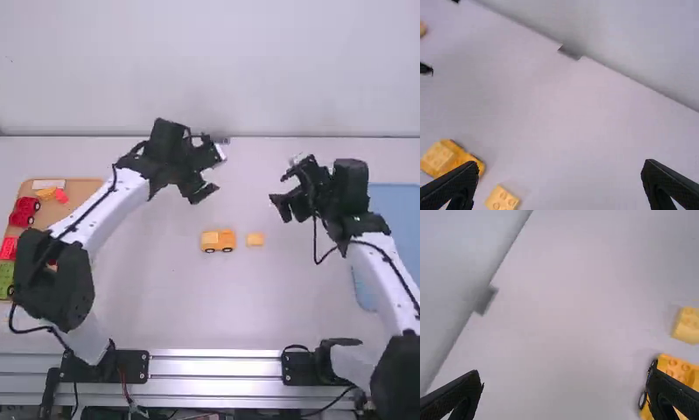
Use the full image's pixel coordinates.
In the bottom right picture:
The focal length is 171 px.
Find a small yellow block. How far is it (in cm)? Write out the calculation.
Location: (686, 325)
Edges: (685, 306), (685, 342)
Size in pixels = 342 - 306 = 36 px
Physical size ≈ 5.3 cm
Depth = focal length · physical size / size in pixels = 171 · 5.3 / 36 = 25.2 cm
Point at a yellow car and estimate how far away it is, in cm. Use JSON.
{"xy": [677, 369], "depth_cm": 23.0}
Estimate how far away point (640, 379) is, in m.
0.257
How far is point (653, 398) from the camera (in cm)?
8.8
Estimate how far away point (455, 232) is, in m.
0.296
